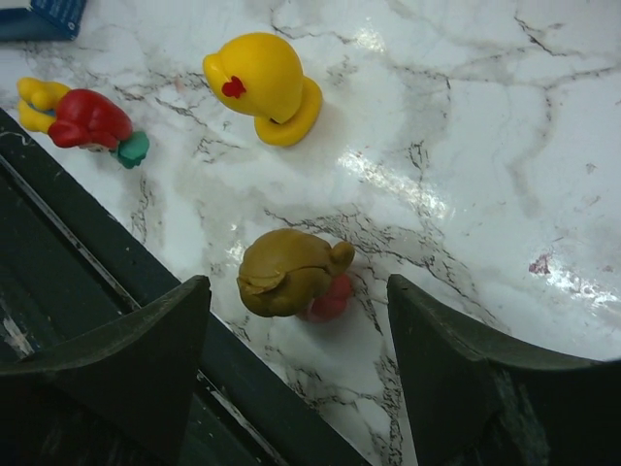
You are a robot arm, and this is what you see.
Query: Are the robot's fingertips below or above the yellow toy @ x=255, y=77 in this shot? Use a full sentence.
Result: The robot's fingertips appear below the yellow toy @ x=255, y=77 in the shot.
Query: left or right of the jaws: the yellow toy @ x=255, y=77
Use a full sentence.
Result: To center on the yellow toy @ x=255, y=77, the arm must translate left.
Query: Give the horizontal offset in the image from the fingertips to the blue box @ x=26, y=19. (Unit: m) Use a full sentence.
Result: Measured sideways from the fingers, the position of the blue box is 0.194 m to the left.
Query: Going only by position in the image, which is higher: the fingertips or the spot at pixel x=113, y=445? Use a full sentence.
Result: In the image, the fingertips appear higher than the spot at pixel x=113, y=445.
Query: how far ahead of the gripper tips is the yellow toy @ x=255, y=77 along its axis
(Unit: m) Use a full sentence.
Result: Projected onto the approach axis, the distance from the fingertips to the yellow toy @ x=255, y=77 comes to 0.065 m.
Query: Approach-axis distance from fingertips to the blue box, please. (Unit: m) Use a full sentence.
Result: Moving straight along its axis, the tool tip reaches the level of the blue box after 0.207 m.
